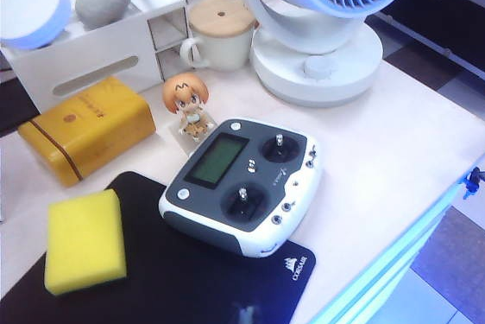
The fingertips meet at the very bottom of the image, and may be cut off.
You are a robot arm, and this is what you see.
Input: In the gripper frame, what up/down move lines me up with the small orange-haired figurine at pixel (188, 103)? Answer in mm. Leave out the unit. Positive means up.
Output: -99
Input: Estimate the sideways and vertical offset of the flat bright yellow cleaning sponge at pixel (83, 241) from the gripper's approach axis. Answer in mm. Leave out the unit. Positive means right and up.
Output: [-200, -195]
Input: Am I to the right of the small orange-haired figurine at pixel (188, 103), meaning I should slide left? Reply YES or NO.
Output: YES
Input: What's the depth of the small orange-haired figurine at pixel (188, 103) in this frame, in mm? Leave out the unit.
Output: 489
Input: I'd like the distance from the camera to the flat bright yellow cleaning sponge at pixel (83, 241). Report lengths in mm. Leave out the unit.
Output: 408
